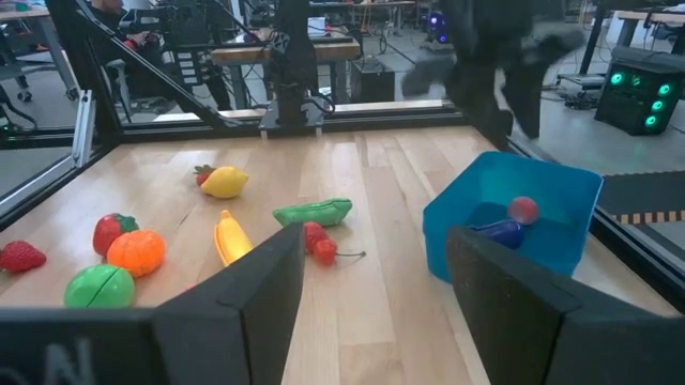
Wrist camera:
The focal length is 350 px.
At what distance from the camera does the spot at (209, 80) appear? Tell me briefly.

The distance between the lens and the spot at (209, 80) is 201.7cm.

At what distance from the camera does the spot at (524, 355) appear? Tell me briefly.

The distance between the lens and the spot at (524, 355) is 7.0cm.

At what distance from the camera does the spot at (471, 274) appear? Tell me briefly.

The distance between the lens and the spot at (471, 274) is 9.0cm.

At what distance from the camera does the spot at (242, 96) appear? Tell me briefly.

The distance between the lens and the spot at (242, 96) is 201.8cm.

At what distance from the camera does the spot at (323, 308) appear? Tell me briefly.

The distance between the lens and the spot at (323, 308) is 31.5cm.

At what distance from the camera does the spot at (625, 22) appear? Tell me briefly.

The distance between the lens and the spot at (625, 22) is 336.4cm.

